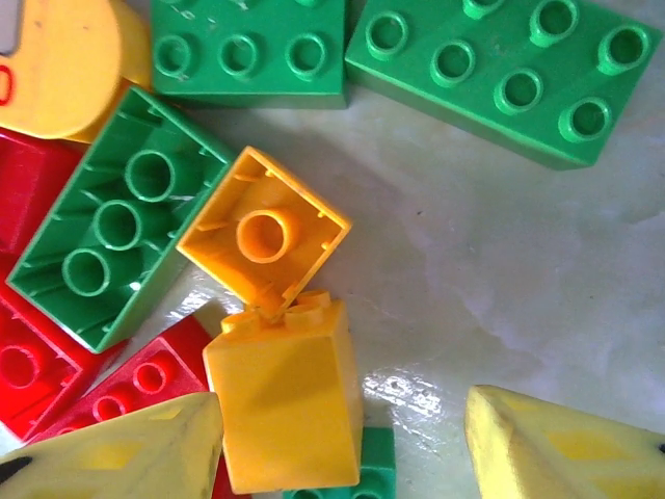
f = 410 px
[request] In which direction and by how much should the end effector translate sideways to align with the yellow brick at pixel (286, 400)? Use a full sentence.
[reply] The side offset from the fingertips to the yellow brick at pixel (286, 400) works out to 0.5 inches to the left.
